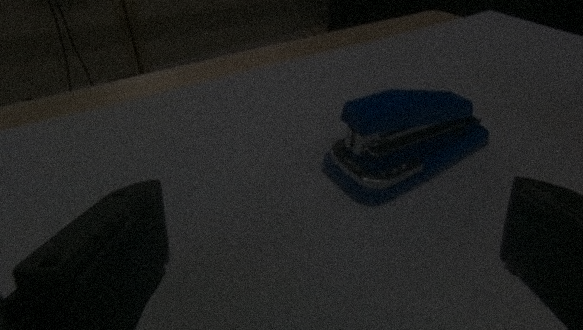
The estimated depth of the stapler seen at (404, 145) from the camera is 25.1 cm.
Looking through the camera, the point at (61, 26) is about 118.1 cm away.
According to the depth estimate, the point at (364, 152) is 24.3 cm from the camera.
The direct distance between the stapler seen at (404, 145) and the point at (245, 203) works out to 11.2 cm.
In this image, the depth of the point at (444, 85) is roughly 37.5 cm.
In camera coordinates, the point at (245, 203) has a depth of 24.2 cm.
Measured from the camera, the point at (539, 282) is 8.1 cm away.
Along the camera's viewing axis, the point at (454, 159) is 27.0 cm out.
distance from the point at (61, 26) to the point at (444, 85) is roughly 124.0 cm
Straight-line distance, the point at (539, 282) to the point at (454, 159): 20.2 cm.
